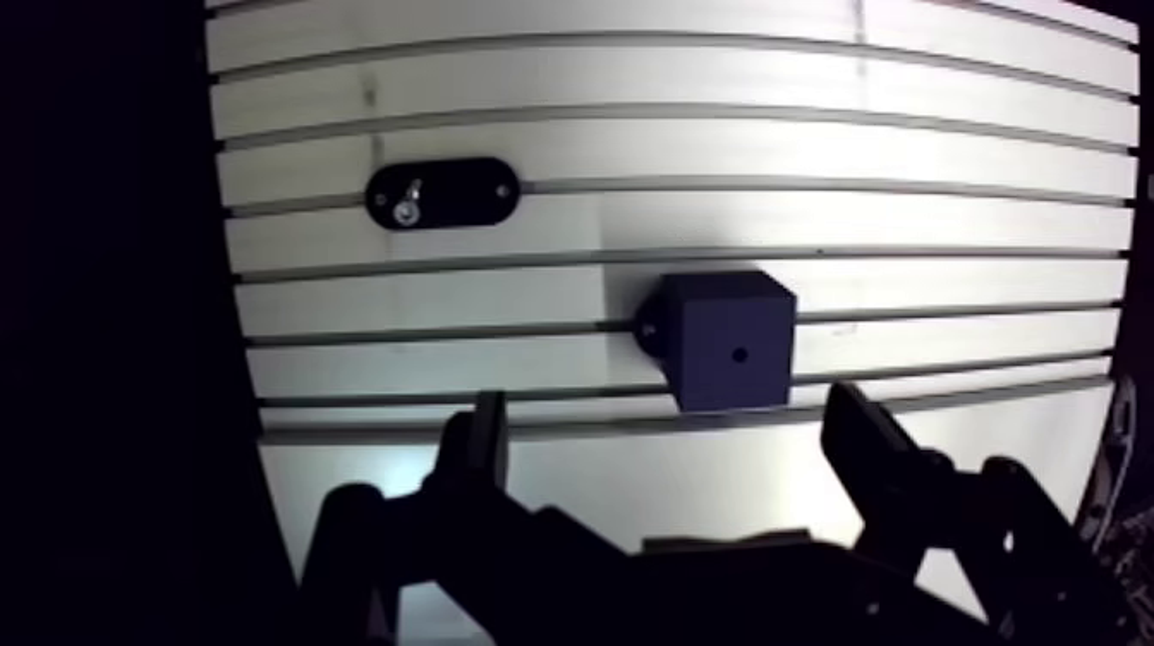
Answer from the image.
(1) In this image, is the black oval holder narrower than 9.6cm?
Solution: yes
(2) What size is the black oval holder along its longest edge? Use cm.
Solution: roughly 10.5cm
(3) what is distance of the dark blue block to the camera
Use cm.
Solution: roughly 39.6cm
